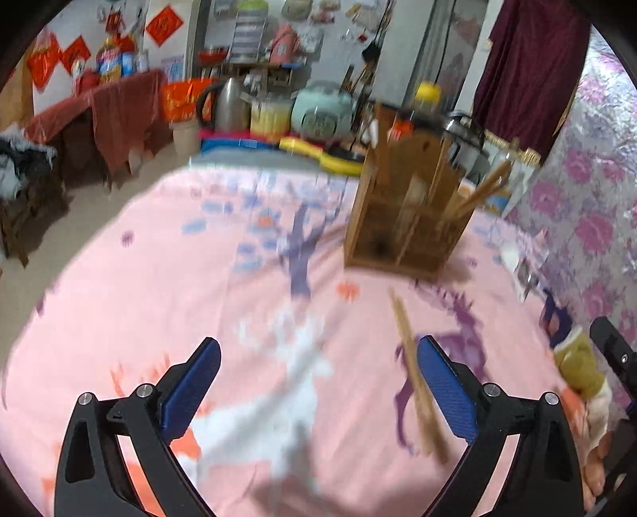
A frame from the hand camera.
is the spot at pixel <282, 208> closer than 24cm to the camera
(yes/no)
no
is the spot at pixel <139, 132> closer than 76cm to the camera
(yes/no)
no
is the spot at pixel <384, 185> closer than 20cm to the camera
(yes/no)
no
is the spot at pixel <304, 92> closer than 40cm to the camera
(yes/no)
no
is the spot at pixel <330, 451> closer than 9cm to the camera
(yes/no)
no
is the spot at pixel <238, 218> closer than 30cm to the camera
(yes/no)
no
